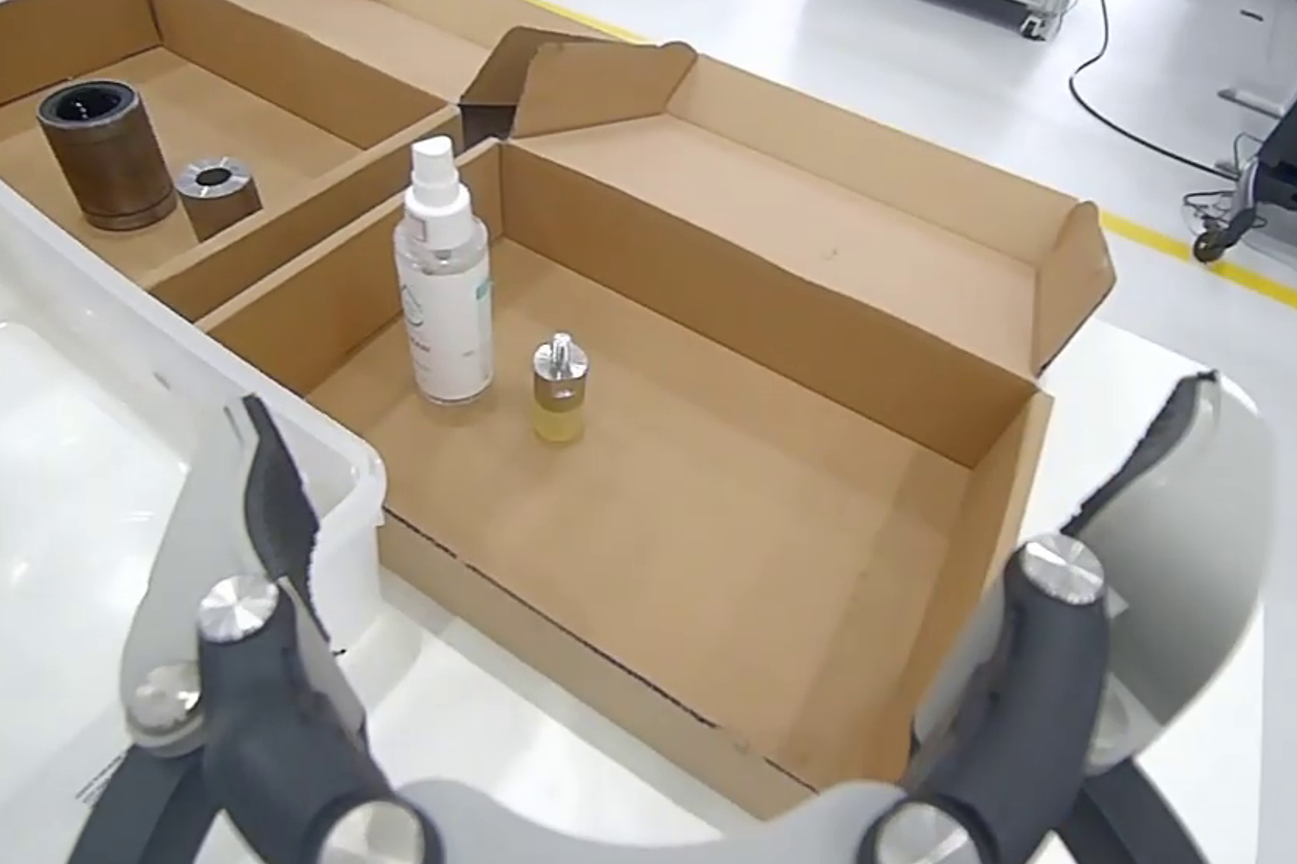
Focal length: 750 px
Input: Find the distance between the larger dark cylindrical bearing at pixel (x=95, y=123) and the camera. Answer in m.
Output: Maybe 0.383 m.
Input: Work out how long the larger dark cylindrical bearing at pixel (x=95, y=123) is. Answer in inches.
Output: Roughly 3.3 in at its longest.
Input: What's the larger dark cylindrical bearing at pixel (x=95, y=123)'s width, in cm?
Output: That'd be about 5.2 cm.
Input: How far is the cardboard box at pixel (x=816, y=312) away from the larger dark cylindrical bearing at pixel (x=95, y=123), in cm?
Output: 39.4 cm
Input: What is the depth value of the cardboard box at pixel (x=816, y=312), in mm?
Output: Maybe 387 mm.
